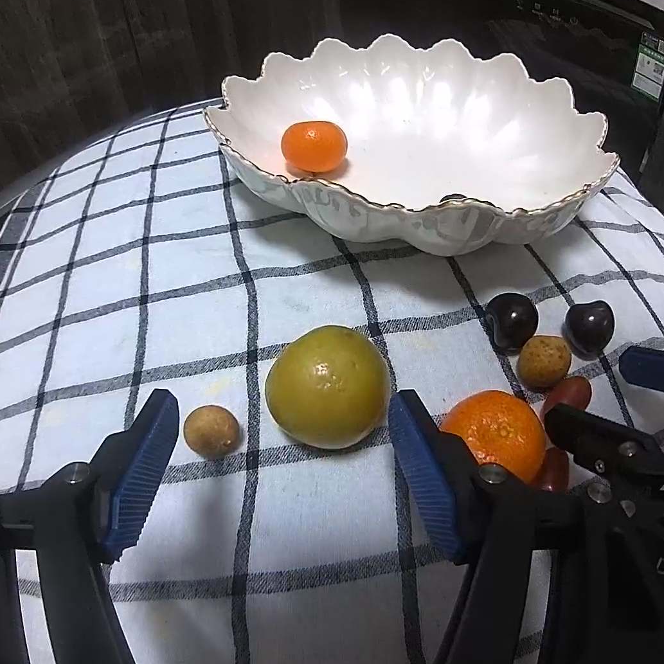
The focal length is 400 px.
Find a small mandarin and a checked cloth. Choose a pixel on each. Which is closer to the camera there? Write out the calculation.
Small mandarin: at (314, 147), depth ≈ 25.2 cm
Checked cloth: at (159, 308), depth ≈ 21.9 cm
Comparison: 21.9 < 25.2
Closer: checked cloth
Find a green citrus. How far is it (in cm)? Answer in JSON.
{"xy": [328, 386], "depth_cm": 13.3}
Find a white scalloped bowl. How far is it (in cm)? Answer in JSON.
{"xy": [416, 231], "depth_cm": 17.1}
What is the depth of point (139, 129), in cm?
39.5
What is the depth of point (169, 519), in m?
0.141
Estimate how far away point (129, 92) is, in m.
0.531
